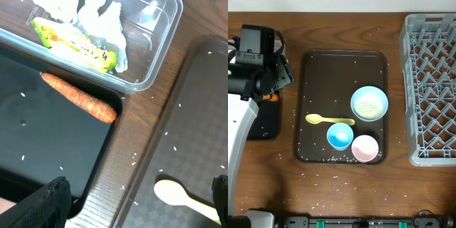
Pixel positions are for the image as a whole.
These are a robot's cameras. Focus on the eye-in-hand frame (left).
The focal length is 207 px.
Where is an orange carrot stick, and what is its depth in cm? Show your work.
Pixel: (78, 97)
Opposite edges: (42, 72), (115, 119)
Span in pixels = √((115 − 42)² + (119 − 72)²) = 87 px
True span ≈ 13.3 cm
Distance from the camera = focal length × true span ÷ span in pixels = 207 × 13.3 ÷ 87 = 31.6 cm
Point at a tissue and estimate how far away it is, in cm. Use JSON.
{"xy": [99, 19], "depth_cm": 30.4}
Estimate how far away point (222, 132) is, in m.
0.341
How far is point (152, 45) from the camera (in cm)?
34.3
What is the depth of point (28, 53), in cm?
30.9
